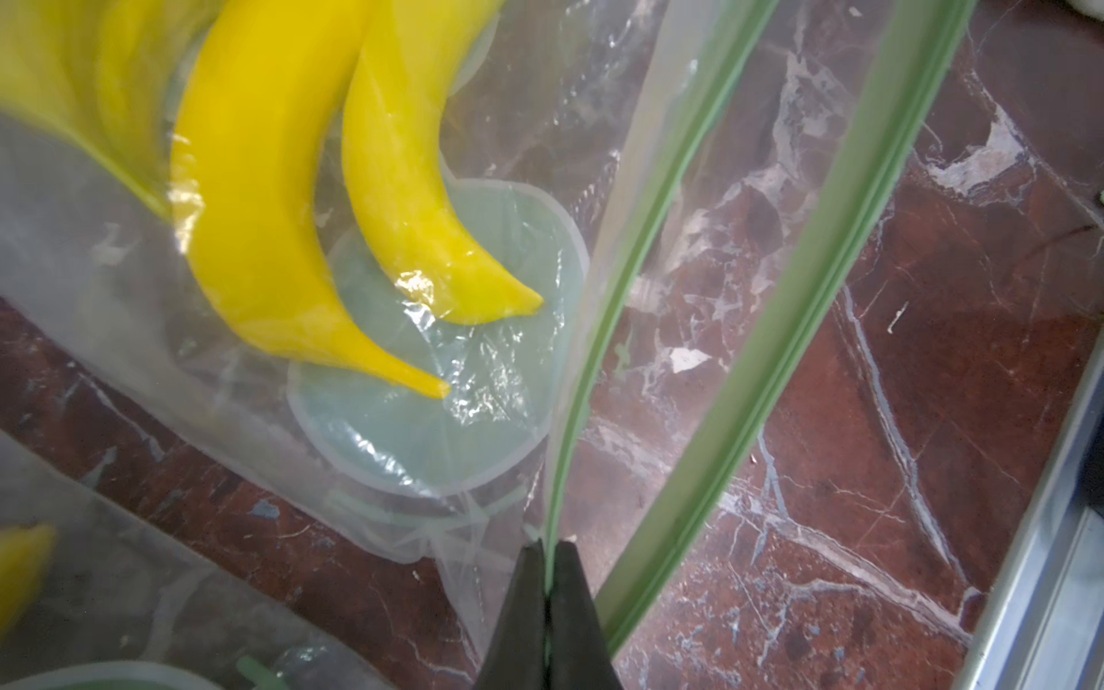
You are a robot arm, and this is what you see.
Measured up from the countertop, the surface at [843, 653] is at 0 in.
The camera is 6 in above the countertop.
